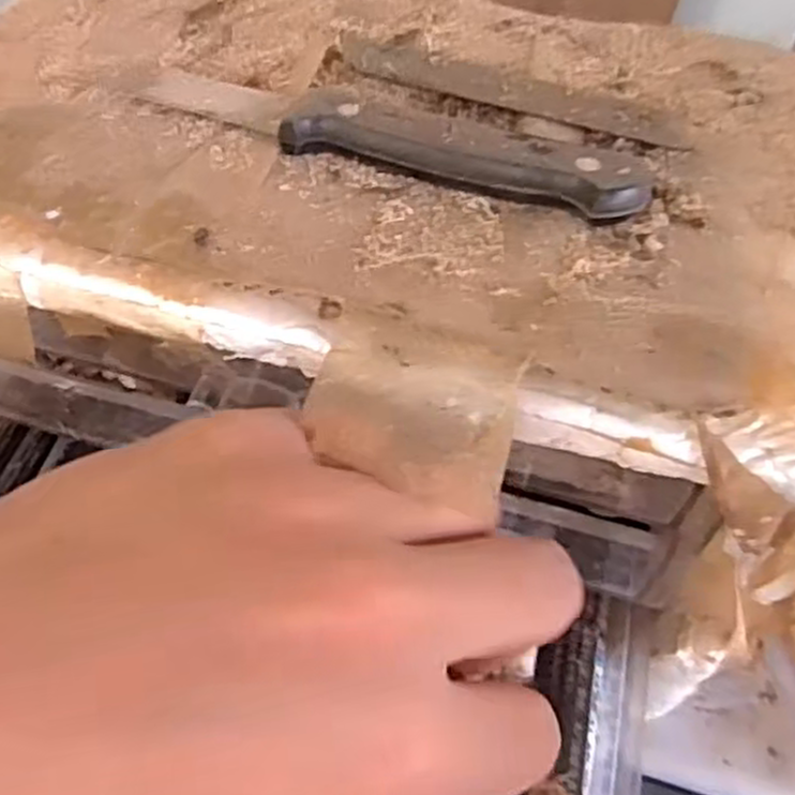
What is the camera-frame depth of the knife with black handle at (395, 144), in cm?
21.7
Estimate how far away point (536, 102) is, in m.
0.235
